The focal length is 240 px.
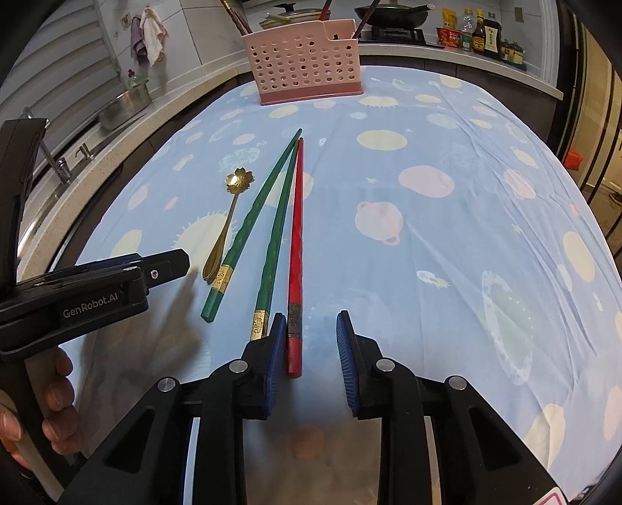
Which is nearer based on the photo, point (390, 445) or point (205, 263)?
point (390, 445)

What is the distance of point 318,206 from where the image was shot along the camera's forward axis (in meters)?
0.180

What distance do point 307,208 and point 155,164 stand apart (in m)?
0.306

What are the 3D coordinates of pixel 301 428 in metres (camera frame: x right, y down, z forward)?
(-0.005, 0.081, 0.096)

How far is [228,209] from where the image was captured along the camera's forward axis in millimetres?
197

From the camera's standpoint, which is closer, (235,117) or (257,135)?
(257,135)

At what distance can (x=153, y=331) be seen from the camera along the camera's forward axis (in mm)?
139

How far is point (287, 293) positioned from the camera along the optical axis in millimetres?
141

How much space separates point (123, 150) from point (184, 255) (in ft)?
1.382

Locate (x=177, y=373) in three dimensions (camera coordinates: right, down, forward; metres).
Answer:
(-0.083, 0.069, 0.120)

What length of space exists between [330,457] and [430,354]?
7.2 cm

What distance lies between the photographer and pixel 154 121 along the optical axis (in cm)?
39.7

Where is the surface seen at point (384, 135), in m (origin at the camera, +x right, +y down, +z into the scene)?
(0.079, -0.139, 0.232)

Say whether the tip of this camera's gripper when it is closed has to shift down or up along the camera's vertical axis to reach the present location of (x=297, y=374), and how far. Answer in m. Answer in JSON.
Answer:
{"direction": "down", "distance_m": 0.020}

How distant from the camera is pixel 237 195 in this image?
8.11 inches

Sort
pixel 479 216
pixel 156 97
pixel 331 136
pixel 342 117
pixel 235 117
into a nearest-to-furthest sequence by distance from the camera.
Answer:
pixel 479 216 < pixel 331 136 < pixel 342 117 < pixel 235 117 < pixel 156 97

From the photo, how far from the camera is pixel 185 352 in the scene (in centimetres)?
12.8

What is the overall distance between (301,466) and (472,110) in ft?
1.565

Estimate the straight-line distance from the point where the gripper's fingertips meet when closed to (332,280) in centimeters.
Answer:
3.0

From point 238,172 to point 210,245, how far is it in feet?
0.260

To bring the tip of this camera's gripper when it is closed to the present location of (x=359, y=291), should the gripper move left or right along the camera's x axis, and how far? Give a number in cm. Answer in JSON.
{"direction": "right", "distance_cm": 2.6}

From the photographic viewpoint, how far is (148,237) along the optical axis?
20.0 centimetres

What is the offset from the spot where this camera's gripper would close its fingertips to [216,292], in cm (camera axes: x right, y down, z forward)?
(-6.3, -1.6, 1.7)

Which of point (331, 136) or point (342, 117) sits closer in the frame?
point (331, 136)

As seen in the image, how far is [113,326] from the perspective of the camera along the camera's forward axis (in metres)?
0.146

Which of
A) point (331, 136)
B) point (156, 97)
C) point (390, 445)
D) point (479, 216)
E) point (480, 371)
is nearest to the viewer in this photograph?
point (390, 445)

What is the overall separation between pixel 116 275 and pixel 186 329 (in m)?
0.072
